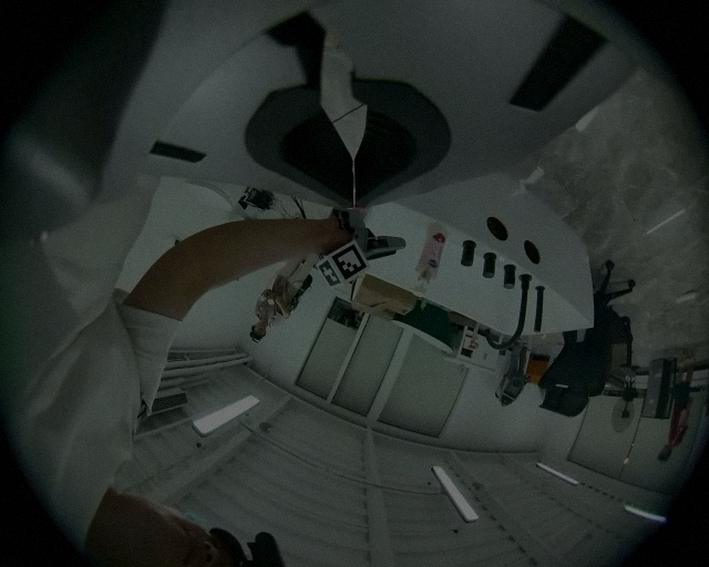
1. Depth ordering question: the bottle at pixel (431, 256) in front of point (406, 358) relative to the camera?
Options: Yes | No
Yes
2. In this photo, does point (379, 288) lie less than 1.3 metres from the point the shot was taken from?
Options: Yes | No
No
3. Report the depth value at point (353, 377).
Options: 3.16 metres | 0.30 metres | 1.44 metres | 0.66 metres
3.16 metres
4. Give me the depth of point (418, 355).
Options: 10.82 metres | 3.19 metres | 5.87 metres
3.19 metres
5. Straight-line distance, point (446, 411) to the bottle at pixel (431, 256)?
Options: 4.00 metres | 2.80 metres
4.00 metres
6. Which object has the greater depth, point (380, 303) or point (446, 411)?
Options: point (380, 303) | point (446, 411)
point (446, 411)
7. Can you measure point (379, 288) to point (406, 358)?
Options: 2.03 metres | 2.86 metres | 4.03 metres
2.03 metres
